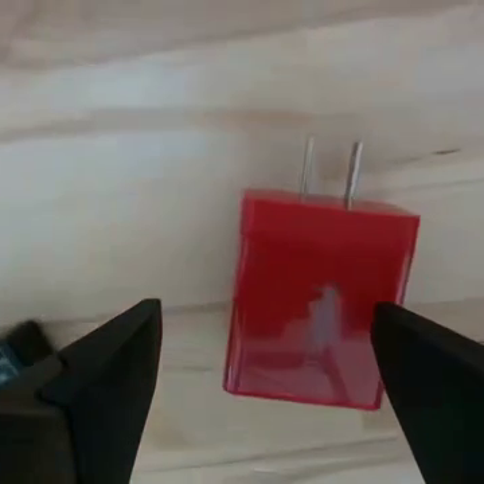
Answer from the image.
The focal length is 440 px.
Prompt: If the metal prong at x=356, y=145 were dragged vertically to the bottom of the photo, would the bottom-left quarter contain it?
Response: No

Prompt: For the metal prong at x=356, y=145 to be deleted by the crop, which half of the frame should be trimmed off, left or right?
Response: Right

